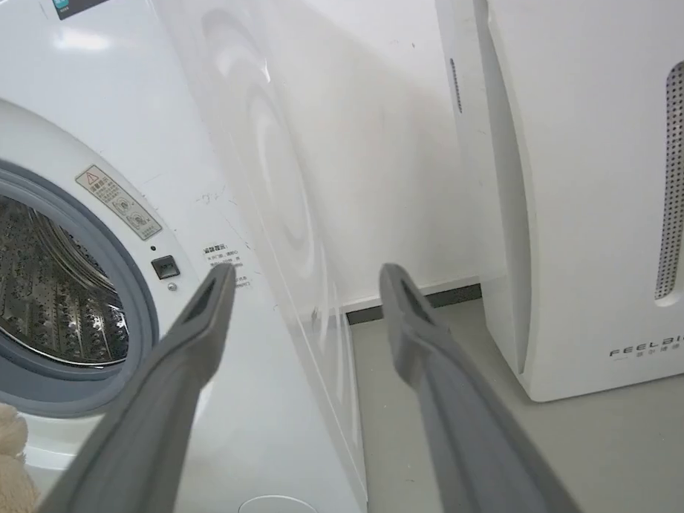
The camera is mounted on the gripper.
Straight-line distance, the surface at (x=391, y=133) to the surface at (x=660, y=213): 46.7 centimetres.
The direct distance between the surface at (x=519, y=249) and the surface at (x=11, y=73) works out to 60.5 centimetres.
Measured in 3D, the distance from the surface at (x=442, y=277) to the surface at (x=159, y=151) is 76.6 centimetres.
